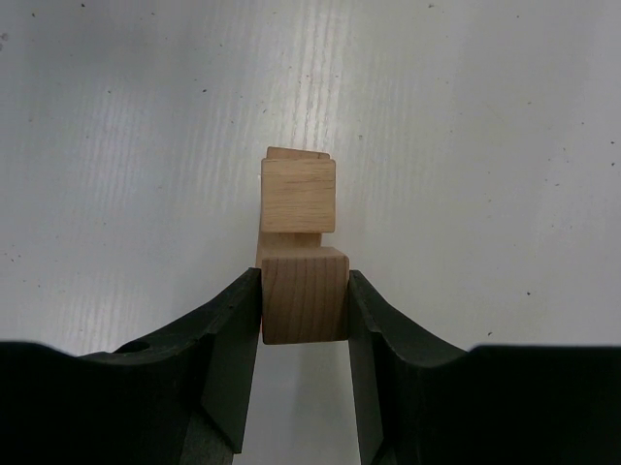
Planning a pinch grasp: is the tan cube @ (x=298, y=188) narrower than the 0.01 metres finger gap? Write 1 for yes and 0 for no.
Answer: 0
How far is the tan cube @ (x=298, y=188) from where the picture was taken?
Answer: about 15.1 centimetres
